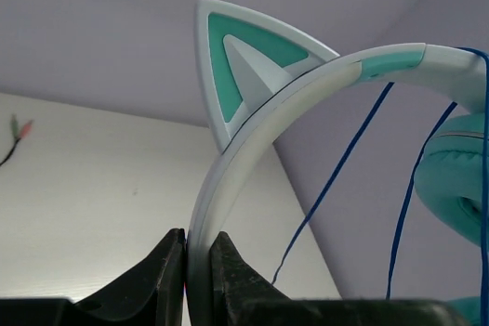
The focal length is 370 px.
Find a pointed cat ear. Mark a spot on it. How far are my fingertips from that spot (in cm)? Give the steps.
Where the fingertips would meet: at (198, 237), depth ≈ 14.9 cm
Pointed cat ear: at (250, 53), depth ≈ 12.3 cm
Ahead = object depth − fingertip depth = 12.3 − 14.9 = -2.6 cm
Right of the fingertips ≈ 1.9 cm
Down from the fingertips ≈ -6.5 cm
Straight-line distance = √(ahead² + right² + down²) = √((-2.6)² + 1.9² + (-6.5)²) = 7.3 cm
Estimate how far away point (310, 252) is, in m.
0.85
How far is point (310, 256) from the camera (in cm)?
84.1
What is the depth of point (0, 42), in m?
0.54
